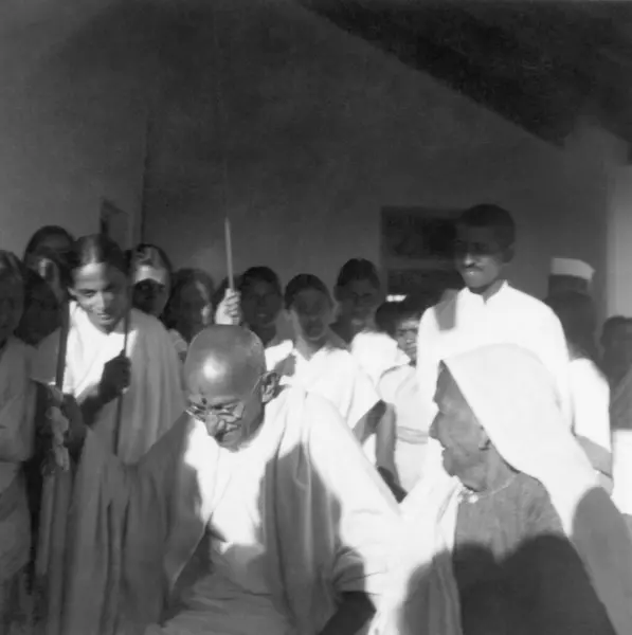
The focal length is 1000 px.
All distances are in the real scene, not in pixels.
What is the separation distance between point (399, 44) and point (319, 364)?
981mm

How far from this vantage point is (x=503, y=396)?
2.04 meters

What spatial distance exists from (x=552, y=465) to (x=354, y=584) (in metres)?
0.66

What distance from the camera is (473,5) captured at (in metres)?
2.89

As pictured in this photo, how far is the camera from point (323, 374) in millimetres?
3047

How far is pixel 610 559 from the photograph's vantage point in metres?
2.07

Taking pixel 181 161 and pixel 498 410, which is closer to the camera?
pixel 498 410

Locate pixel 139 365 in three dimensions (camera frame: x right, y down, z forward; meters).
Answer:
(-0.54, 0.15, 3.07)

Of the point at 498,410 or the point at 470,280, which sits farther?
the point at 470,280

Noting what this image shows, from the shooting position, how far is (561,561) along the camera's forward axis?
2035mm

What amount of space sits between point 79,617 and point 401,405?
1084 millimetres

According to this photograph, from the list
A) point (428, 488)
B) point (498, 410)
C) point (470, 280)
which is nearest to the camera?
point (498, 410)

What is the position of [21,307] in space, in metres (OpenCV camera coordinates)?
(-0.86, -0.03, 2.92)

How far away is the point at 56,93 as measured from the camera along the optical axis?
2.99 metres

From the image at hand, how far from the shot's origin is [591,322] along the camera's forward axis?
2.83 meters

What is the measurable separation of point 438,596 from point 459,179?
121cm

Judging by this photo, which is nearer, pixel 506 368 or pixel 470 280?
pixel 506 368

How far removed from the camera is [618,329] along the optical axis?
2.83 metres

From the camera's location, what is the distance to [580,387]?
110 inches

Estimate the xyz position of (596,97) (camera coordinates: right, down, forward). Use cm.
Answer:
(81, -64, 288)

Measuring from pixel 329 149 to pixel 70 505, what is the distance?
1.26 m

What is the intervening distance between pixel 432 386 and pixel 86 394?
40.9 inches

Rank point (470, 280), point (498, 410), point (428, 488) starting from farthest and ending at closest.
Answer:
point (470, 280) → point (428, 488) → point (498, 410)
